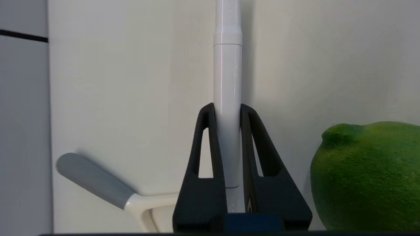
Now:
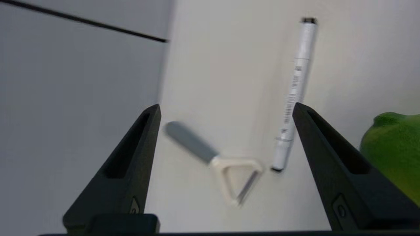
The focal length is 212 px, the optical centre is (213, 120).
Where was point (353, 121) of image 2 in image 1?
[303, 131]
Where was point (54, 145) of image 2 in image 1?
out of view
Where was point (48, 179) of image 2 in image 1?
out of view
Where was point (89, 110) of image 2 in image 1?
out of view
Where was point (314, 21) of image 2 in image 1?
out of view
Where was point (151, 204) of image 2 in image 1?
out of view
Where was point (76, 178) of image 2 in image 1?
out of view
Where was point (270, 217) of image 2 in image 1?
out of view
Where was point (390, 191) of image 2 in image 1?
on the gripper
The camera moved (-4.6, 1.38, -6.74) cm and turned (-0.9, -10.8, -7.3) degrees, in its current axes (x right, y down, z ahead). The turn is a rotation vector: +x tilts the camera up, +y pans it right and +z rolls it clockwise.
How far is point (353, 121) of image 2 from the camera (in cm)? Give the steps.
Same point in image 1: (303, 131)
Lens distortion: small
With the camera's turn undone = (303, 131) rotated by (0.9, 10.8, 7.3) degrees = (352, 144)
Disparity in y = 144 - 121 = 23 px
Pixels from centre = 144 - 120 = 24 px
Depth = (focal length × move down - pixels from centre × move ahead) / disparity = (212 × 1.38 - 24 × (-6.74)) / 23 = (292.56 - (-161.76)) / 23 = 454.32 / 23 = 19.8 cm
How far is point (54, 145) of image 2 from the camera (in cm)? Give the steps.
Same point in image 1: out of view, so can't triangulate
Depth by eye ≈ 24.0 cm
